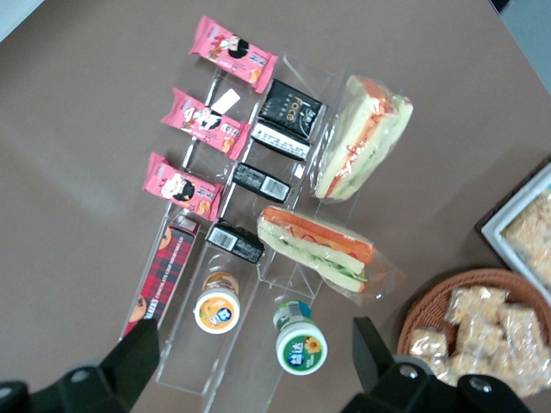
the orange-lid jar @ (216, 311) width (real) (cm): 5.1
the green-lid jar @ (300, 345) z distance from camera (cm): 35.5
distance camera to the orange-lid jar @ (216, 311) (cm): 40.5
